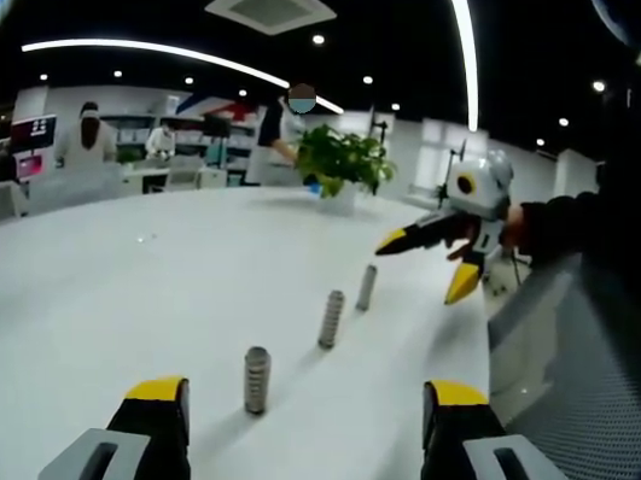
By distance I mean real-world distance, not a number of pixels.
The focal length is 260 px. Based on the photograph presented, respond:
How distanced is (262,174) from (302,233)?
1149 millimetres

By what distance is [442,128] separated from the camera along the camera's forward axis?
425.4 cm

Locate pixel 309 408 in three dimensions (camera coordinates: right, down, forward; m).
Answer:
(-0.007, 0.122, 0.158)

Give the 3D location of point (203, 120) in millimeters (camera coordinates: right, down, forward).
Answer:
(-2218, -2370, 4190)

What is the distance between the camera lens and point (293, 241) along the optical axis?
0.54 m

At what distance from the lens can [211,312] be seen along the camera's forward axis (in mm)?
250

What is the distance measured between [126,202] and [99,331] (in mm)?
798

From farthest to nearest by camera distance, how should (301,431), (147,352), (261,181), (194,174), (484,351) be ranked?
(194,174) > (261,181) > (484,351) > (147,352) > (301,431)

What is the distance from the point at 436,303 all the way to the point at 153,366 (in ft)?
1.22

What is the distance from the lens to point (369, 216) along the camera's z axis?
1036mm

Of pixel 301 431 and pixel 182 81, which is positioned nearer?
pixel 301 431

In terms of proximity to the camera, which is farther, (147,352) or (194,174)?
(194,174)

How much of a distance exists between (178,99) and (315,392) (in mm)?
5505

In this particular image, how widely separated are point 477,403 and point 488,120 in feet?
17.49

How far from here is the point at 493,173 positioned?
0.791ft

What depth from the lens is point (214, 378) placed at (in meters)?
0.17

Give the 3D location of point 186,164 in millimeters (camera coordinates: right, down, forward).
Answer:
(-1619, -955, 2732)

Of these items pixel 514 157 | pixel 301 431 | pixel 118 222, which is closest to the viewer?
pixel 301 431

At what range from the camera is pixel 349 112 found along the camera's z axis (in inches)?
198.17

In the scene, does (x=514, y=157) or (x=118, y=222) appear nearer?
(x=118, y=222)

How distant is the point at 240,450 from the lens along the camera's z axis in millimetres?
112

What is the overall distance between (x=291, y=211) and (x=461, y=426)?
0.85m

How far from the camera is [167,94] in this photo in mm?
3738
